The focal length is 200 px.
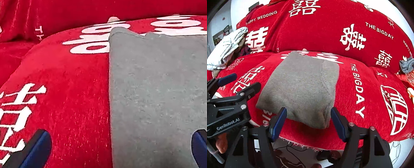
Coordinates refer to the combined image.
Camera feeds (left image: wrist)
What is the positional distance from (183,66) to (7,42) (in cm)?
57.8

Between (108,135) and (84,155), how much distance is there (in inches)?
1.53

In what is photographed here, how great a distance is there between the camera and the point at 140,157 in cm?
17.0

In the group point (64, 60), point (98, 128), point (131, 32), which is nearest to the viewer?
point (98, 128)

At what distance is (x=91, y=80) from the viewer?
0.330 m

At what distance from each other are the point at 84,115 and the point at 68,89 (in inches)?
2.70

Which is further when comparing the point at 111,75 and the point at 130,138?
the point at 111,75

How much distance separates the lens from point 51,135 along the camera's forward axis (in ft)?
0.846

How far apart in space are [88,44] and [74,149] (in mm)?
280

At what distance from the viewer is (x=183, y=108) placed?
0.195 m

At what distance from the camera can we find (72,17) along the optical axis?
569 mm

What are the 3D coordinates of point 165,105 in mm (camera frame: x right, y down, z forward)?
(66, 24, 202)

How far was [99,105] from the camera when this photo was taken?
280mm

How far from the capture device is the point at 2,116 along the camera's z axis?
30.5cm

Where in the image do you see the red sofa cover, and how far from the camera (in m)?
(62,83), 0.341 m

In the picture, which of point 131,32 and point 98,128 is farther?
point 131,32

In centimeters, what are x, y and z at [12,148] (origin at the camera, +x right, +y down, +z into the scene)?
(-13.4, 9.4, 25.5)

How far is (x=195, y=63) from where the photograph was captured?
24.0cm
